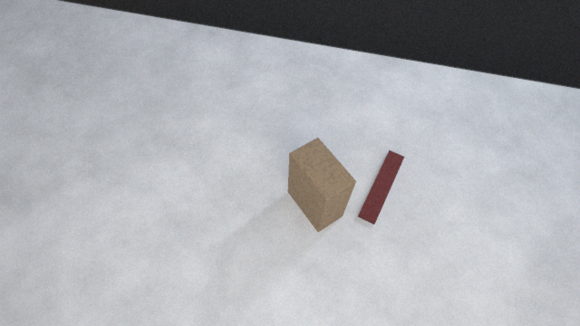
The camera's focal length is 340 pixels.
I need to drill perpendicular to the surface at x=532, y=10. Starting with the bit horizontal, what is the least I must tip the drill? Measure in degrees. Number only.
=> 0
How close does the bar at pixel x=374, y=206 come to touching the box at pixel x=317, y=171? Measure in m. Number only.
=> 0.015
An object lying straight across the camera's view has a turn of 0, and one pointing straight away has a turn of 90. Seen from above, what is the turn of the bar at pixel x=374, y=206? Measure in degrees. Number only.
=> 61
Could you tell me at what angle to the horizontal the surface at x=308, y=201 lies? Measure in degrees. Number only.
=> 90
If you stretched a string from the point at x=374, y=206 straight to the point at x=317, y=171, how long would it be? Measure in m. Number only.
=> 0.094
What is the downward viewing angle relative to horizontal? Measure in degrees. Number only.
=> 59
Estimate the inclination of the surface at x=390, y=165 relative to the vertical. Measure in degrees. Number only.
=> 90
